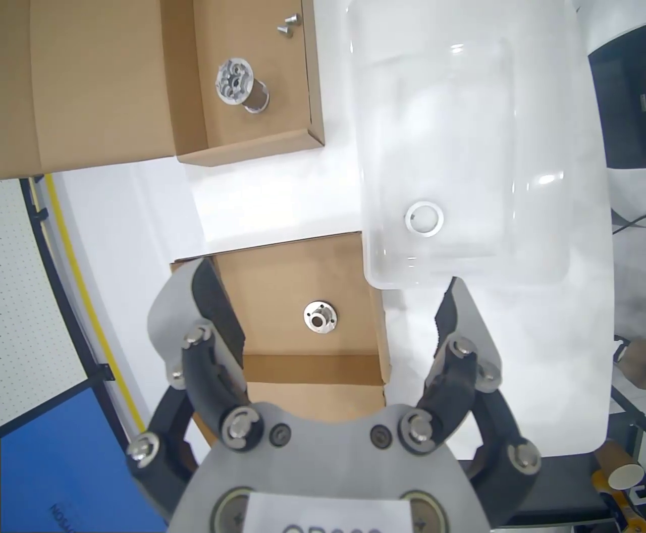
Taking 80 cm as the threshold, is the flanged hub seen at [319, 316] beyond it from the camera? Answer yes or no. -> no
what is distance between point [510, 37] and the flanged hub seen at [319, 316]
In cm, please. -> 44.5 cm
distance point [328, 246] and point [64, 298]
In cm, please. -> 162.0 cm
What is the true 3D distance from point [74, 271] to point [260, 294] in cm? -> 146.8 cm
